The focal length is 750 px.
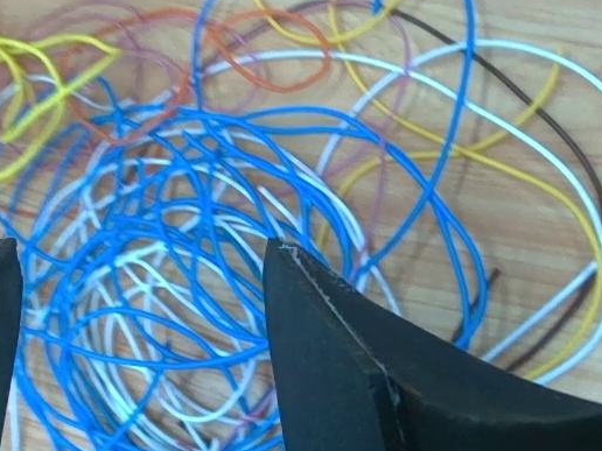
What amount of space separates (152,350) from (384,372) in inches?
7.63

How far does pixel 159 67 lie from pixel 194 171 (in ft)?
0.185

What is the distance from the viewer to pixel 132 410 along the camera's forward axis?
26.1 centimetres

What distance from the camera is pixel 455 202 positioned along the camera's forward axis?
0.255 meters

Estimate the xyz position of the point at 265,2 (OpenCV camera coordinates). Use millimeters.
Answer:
(-14, -86, 290)

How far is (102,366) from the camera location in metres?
0.266

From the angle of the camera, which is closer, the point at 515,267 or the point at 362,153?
the point at 515,267

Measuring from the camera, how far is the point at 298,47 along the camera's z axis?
28.1 centimetres

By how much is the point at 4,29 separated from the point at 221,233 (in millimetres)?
154

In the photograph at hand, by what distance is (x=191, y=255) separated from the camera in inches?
10.47

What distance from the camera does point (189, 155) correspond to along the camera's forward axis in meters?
0.282

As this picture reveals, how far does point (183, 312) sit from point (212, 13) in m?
0.119

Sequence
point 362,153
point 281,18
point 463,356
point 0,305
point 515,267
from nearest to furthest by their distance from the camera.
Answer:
point 463,356
point 0,305
point 515,267
point 362,153
point 281,18

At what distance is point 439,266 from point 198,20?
132 mm

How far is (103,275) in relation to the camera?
0.277 metres

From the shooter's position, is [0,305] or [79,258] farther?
[79,258]

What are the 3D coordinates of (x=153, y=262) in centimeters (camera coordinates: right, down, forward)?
(-5.4, 1.4, 27.3)

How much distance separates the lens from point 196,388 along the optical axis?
26.0 centimetres

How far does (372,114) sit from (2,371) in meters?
0.173

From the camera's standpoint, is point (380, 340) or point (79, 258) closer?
point (380, 340)

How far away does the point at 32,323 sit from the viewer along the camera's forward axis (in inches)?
11.09

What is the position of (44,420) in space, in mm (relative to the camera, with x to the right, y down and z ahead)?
(-94, 72, 269)

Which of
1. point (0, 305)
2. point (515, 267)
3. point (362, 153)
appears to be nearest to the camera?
point (0, 305)
